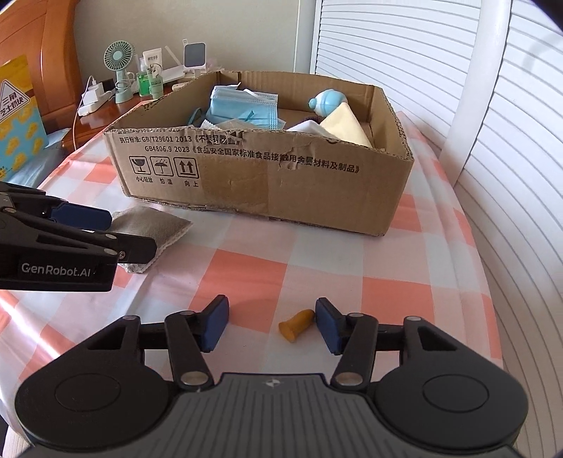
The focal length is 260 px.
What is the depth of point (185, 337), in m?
0.076
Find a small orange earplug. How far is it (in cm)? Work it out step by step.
Location: (296, 324)
Edges: (282, 336), (311, 309)
Size in the image = sqrt((311 - 282)^2 + (336 - 309)^2) = 40 px
True size: about 2.5 cm
Depth = focal length * true size / size in the image = 260 * 2.5 / 40 = 16.2 cm
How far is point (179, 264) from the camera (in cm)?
18.9
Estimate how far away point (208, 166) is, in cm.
19.0
